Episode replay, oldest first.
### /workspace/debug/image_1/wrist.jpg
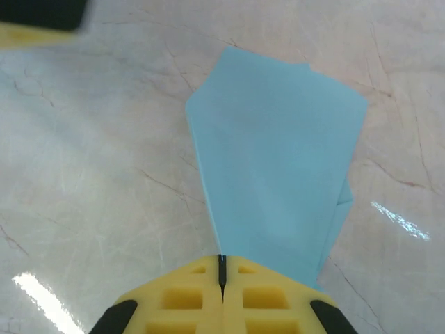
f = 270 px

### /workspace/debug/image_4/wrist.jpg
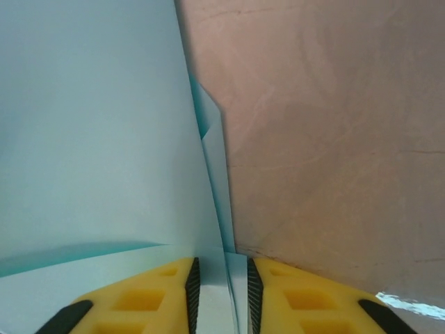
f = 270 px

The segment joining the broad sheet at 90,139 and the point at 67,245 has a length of 4.9 cm.
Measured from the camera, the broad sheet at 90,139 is 8.8 cm away.
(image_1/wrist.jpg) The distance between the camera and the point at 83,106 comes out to 15.6 cm.
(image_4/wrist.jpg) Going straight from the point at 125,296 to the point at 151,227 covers 3.0 cm.
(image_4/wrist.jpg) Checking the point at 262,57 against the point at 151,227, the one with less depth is the point at 262,57.
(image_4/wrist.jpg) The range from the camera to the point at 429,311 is 7.1 cm.
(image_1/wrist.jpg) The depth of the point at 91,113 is 15.4 cm.
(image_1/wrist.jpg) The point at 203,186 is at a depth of 13.7 cm.
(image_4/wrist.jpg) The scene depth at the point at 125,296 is 6.7 cm.
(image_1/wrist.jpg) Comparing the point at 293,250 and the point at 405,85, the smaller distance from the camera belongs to the point at 293,250.
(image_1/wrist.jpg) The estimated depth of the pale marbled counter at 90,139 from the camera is 14.7 cm.
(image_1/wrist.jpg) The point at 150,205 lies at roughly 13.3 cm from the camera.
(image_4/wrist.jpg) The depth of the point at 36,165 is 9.8 cm.
